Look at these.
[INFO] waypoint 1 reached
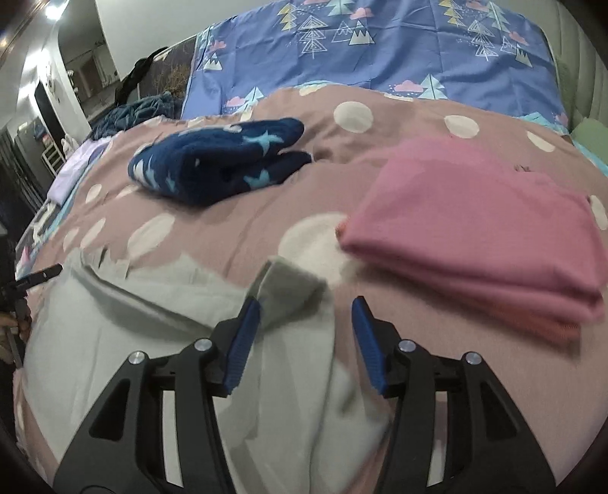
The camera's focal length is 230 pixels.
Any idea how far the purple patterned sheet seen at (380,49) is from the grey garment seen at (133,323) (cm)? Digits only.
84.1
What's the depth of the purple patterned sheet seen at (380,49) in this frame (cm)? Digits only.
51.4
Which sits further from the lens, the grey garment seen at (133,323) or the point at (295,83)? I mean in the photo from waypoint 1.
point at (295,83)
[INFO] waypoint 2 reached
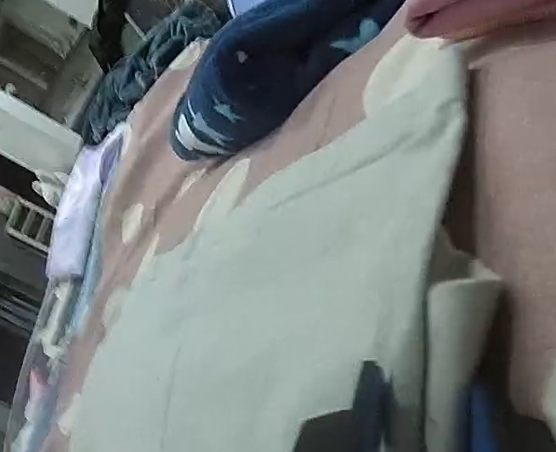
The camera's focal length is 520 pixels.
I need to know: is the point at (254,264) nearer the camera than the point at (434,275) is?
nope
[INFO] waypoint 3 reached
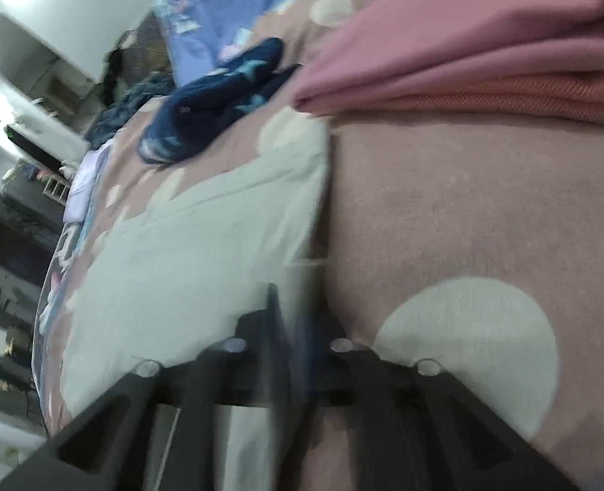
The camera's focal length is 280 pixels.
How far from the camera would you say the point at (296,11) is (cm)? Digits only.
35.5
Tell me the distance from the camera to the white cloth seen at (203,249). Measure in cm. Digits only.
17.5
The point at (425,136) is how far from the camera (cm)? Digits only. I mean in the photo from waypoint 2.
15.0
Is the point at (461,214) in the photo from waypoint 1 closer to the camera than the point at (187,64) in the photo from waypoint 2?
yep
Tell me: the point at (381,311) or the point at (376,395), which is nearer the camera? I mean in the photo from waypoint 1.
point at (376,395)
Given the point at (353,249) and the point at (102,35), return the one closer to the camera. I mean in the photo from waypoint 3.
point at (353,249)
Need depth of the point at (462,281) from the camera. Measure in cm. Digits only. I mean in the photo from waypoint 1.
9.8
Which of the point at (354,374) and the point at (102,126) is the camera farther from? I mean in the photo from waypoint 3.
point at (102,126)
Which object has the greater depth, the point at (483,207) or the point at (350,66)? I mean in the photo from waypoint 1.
point at (350,66)
